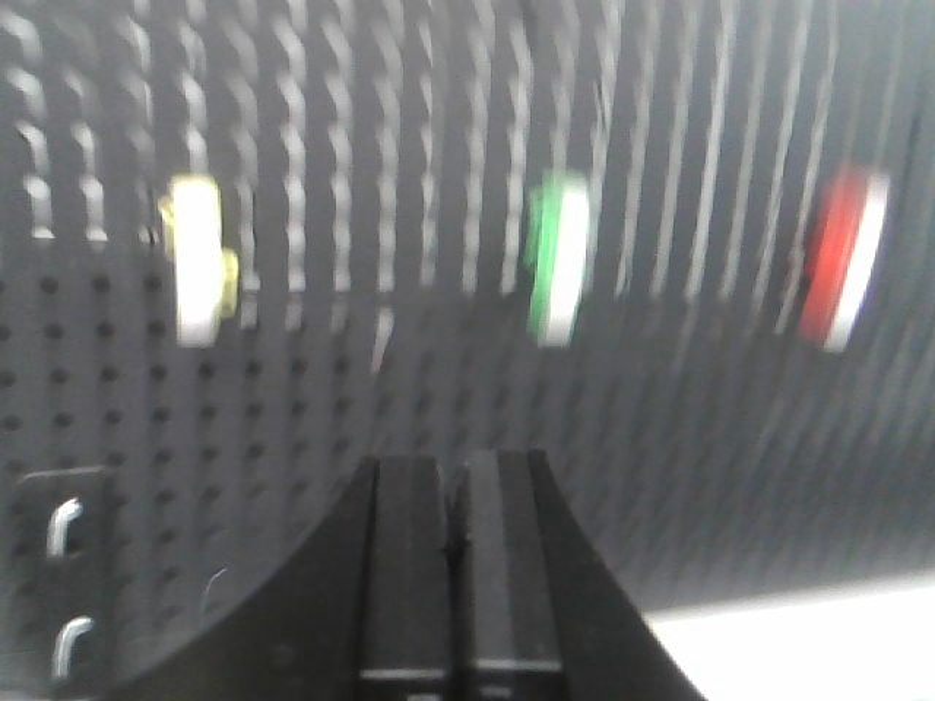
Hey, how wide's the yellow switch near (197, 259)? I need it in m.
0.021m wide.
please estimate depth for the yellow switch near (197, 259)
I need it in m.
Maybe 0.241m.
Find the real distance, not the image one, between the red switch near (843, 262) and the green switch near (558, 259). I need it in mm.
Looks like 150mm.
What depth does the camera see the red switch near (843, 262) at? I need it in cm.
Estimated at 33.2cm.
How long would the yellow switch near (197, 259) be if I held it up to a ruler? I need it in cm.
6.0cm end to end.
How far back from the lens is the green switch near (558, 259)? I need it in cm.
Roughly 27.5cm from the viewpoint.
